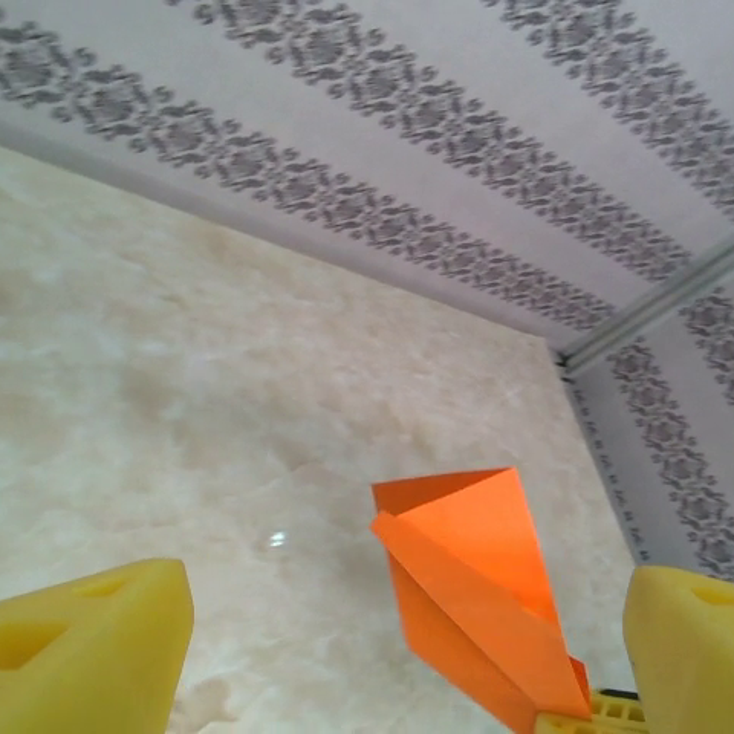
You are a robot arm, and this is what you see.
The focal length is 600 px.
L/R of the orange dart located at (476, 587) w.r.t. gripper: Right
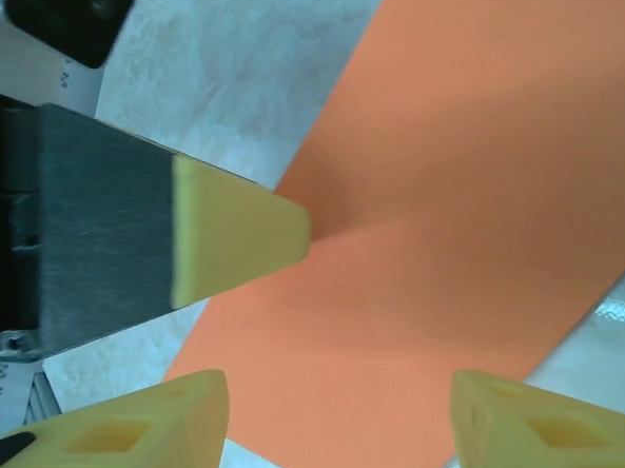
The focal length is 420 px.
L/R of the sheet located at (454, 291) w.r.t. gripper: Right
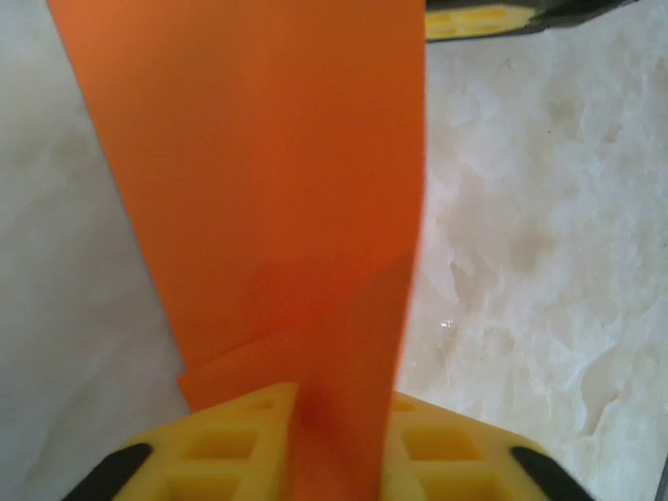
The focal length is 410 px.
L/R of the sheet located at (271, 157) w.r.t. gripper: Left
